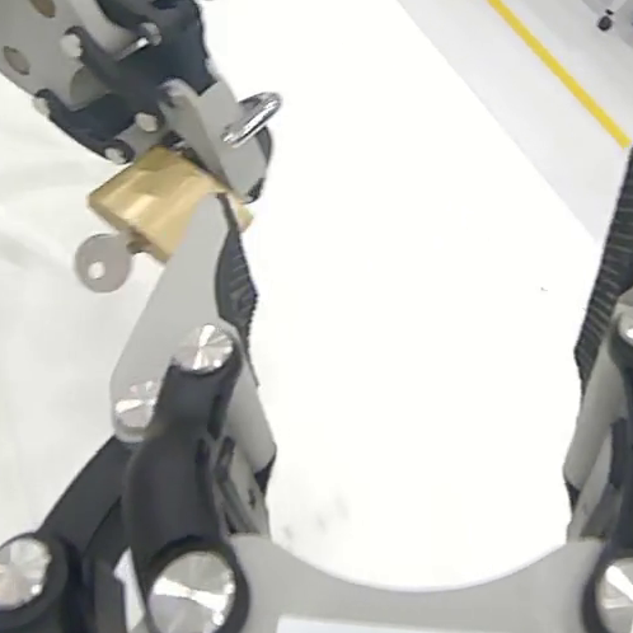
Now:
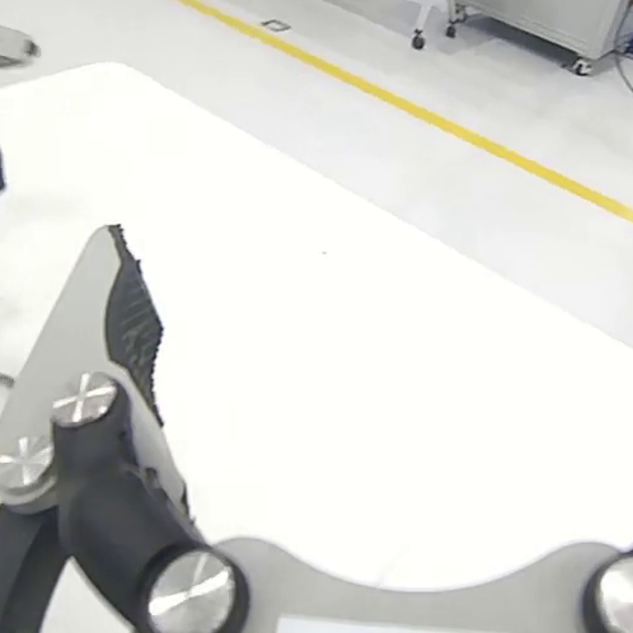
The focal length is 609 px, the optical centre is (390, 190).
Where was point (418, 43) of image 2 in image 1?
[605, 24]
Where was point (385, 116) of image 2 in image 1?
[548, 91]
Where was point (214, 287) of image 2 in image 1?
[432, 285]
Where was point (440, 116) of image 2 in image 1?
[602, 112]
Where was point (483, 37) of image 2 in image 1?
out of view
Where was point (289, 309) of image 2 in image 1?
[506, 343]
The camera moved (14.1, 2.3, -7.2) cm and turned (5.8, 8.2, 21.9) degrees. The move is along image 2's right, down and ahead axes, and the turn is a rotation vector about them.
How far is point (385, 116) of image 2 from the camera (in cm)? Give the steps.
Match in image 1: (548, 91)
Lens distortion: small
With the camera's turn undone = (548, 91) rotated by (-5.8, -8.2, -21.9) degrees = (423, 120)
Parallax in x = 423 - 385 = 38 px
Pixels from centre = 423 - 390 = 33 px
Depth = (focal length * move right - pixels from centre * move ahead) / parallax = (609 * 14.1 - 33 * (-7.2)) / 38 = (8586.9 - (-237.6)) / 38 = 8824.5 / 38 = 232.2 cm
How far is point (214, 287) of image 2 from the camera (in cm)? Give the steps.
Match in image 1: (432, 285)
Lens distortion: small
With the camera's turn undone = (432, 285) rotated by (-5.8, -8.2, -21.9) degrees = (392, 341)
Parallax in x = 392 - 214 = 178 px
Pixels from centre = 392 - 390 = 2 px
Depth = (focal length * move right - pixels from centre * move ahead) / parallax = (609 * 14.1 - 2 * (-7.2)) / 178 = (8586.9 - (-14.4)) / 178 = 8601.3 / 178 = 48.3 cm
